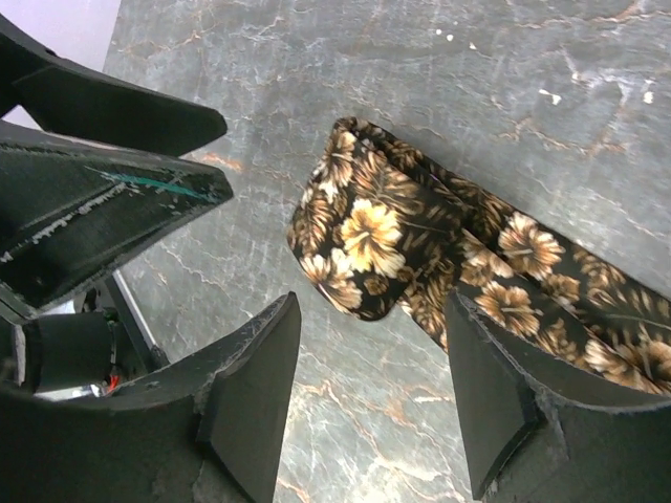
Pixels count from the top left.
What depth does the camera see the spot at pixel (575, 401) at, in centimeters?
Somewhere near 5.8 centimeters.

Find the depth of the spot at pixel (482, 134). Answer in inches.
Roughly 7.3 inches from the viewpoint.

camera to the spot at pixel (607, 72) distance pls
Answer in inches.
I'd estimate 6.0 inches.

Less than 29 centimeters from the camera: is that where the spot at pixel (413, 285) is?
yep

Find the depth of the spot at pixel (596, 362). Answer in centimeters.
I'd estimate 14.4 centimeters.

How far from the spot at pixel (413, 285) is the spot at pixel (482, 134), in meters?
Around 0.070 meters.

